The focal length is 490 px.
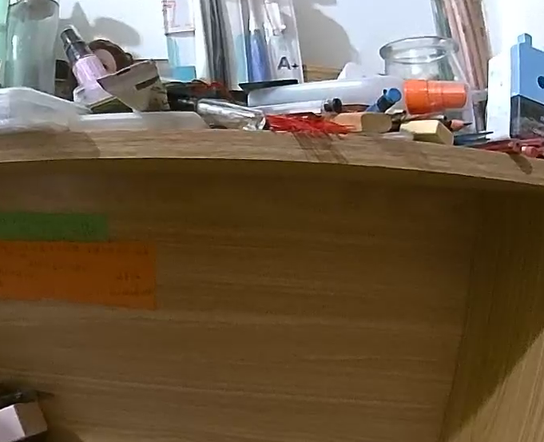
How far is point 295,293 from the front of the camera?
1.541ft

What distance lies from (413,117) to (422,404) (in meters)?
0.329

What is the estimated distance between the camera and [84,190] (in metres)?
0.448

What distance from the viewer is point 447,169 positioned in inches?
9.94

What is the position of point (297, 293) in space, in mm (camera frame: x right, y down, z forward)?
(25, 68, 470)

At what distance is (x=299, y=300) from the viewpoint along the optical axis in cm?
47.0

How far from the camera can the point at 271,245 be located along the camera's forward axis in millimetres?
465

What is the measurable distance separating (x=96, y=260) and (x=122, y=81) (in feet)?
0.887

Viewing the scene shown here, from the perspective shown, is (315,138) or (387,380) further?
(387,380)

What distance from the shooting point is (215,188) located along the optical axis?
0.458m

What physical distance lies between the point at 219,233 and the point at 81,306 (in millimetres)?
154

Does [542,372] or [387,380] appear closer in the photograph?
[542,372]

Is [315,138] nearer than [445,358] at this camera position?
Yes

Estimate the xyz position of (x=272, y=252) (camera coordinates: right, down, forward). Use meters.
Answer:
(0.001, 0.030, 0.466)

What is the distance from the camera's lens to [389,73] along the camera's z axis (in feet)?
1.238

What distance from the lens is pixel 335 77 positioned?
17.56 inches

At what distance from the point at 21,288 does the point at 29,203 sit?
89 millimetres

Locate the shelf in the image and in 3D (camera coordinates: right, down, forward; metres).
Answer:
(156,148), at (-0.056, -0.037, 0.240)
